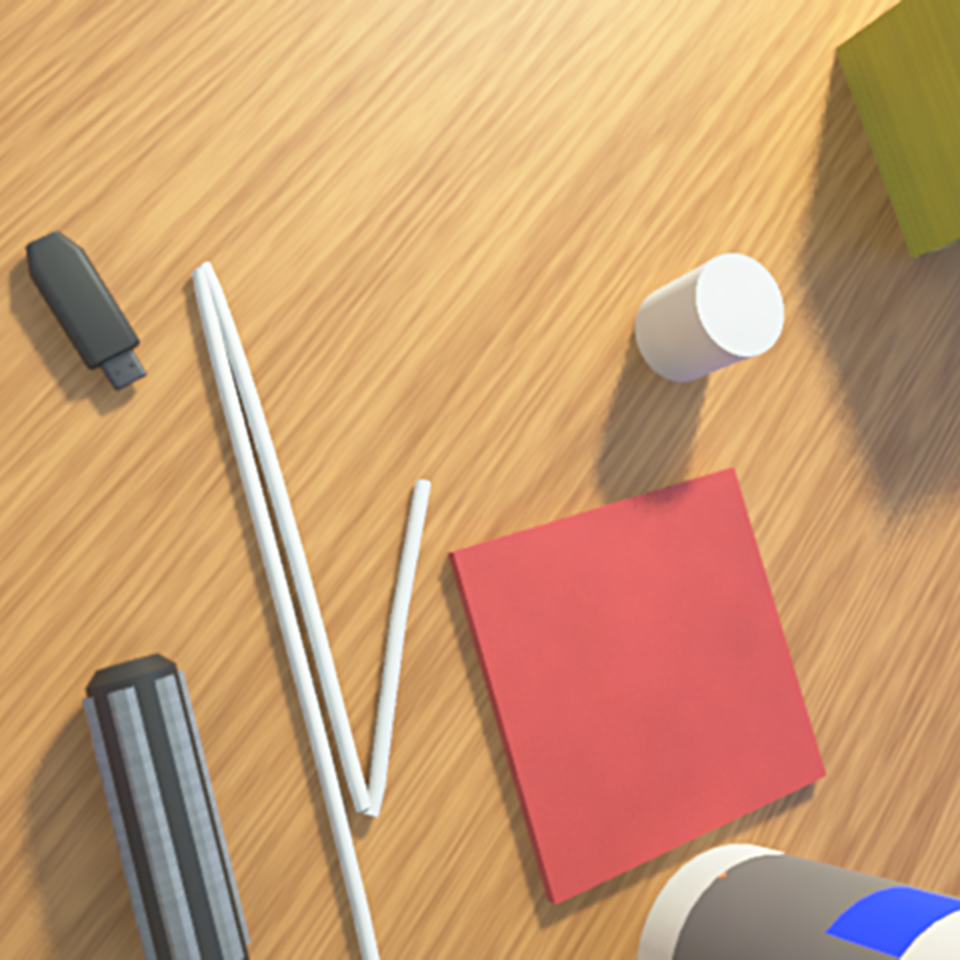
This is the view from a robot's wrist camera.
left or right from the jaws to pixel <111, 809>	Left
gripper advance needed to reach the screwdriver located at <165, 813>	10 cm
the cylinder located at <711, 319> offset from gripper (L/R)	6 cm right
